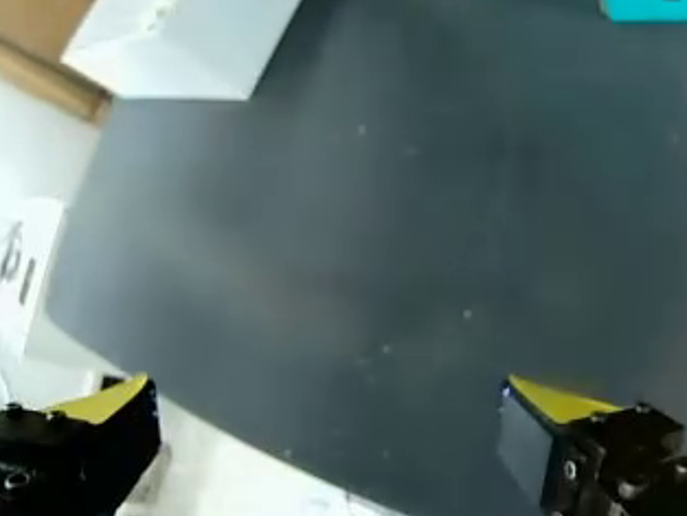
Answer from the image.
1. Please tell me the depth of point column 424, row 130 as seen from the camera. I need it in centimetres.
36.1 cm
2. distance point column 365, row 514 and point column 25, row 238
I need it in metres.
1.246 m
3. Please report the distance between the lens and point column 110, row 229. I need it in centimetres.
60.5 cm
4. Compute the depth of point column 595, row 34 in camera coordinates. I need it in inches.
11.6 in
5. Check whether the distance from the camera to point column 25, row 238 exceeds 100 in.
nope
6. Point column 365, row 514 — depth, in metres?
0.945 m
